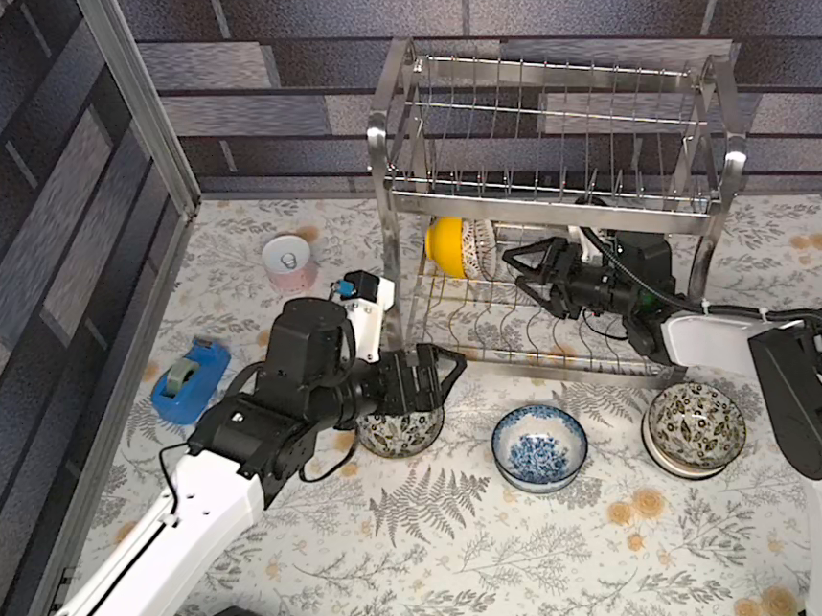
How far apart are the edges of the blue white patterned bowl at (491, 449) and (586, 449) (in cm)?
12.0
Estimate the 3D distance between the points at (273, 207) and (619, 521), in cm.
77.2
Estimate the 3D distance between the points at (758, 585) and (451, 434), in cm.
41.9
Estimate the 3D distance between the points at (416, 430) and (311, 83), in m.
0.56
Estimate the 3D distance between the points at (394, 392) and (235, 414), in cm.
16.5
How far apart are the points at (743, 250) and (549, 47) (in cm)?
46.7
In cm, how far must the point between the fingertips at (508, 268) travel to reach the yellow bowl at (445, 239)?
12.0
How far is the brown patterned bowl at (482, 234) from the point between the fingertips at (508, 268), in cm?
16.5
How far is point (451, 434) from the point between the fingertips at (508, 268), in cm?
24.0
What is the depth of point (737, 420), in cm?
86.3
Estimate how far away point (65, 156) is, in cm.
92.5
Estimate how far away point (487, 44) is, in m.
1.05
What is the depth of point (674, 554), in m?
0.85
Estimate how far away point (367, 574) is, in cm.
83.5
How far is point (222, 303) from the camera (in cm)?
109.7
